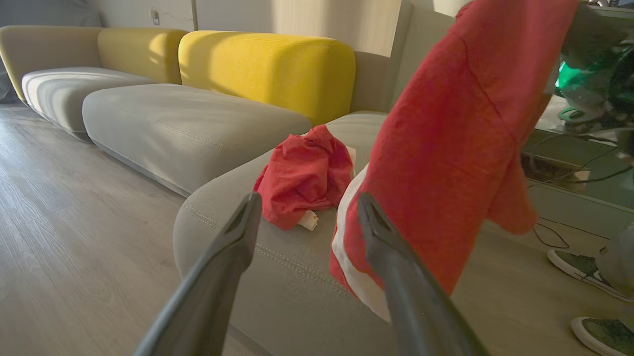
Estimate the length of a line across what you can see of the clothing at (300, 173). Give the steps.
Real size ≈ 13.4 cm
Edges: (283, 141), (319, 209)
Size in pixels = sqrt((319 - 283)^2 + (209 - 141)^2) = 77 px
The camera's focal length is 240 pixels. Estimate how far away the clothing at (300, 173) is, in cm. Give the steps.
Depth = focal length * real size / size in pixels = 240 * 13.4 / 77 = 41.8 cm
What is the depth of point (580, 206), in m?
1.044
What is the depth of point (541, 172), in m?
1.108
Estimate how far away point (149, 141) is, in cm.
92.4
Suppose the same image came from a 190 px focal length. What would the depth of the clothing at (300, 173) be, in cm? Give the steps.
Depth = focal length * real size / size in pixels = 190 * 13.4 / 77 = 33.1 cm
